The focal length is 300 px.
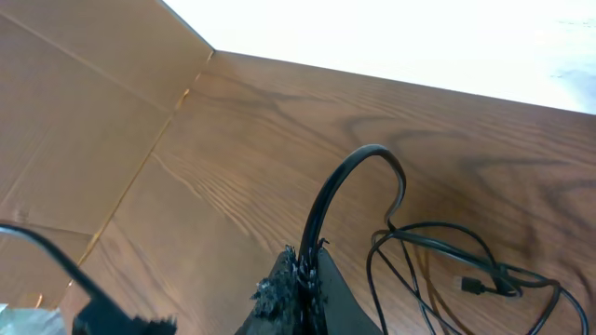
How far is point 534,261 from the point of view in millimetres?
325

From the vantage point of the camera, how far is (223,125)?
2.280ft

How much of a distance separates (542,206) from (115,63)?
82.4 centimetres

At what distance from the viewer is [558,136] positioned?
356 millimetres

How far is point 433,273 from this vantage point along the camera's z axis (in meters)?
0.370

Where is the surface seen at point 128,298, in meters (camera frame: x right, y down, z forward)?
(-0.358, 0.285, 0.644)

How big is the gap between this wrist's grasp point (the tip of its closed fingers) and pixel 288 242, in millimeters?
408

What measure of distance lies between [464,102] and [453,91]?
2.6 centimetres

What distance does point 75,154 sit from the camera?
0.697 meters

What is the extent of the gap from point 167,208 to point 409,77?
1.869ft

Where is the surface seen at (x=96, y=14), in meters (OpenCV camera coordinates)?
(-0.421, -0.321, 0.632)

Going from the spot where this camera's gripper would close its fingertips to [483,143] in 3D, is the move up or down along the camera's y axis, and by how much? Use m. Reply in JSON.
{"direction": "up", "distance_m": 0.064}

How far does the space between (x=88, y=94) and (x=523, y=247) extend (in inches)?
32.87

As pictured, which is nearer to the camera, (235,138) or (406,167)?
(406,167)

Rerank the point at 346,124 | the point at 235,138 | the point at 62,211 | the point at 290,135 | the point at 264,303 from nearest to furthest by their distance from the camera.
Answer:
the point at 264,303, the point at 346,124, the point at 290,135, the point at 235,138, the point at 62,211

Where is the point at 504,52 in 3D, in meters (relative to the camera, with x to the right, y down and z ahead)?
(0.232, -0.126, 0.332)

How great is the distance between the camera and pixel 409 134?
0.455 metres

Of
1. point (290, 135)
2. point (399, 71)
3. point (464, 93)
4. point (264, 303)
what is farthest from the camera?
point (290, 135)

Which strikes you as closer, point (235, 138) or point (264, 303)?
point (264, 303)

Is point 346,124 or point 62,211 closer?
point 346,124

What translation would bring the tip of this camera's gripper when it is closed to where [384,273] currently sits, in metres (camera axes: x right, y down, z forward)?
(0.118, 0.107, 0.305)

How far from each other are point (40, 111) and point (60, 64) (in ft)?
0.346

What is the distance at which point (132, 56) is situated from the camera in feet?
2.319

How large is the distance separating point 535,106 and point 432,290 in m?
0.267

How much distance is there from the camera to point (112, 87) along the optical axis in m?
0.701

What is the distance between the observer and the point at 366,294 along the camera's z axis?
40.1 cm

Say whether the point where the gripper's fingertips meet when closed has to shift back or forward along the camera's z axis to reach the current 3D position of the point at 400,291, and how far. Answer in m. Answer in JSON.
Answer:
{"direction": "forward", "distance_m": 0.286}
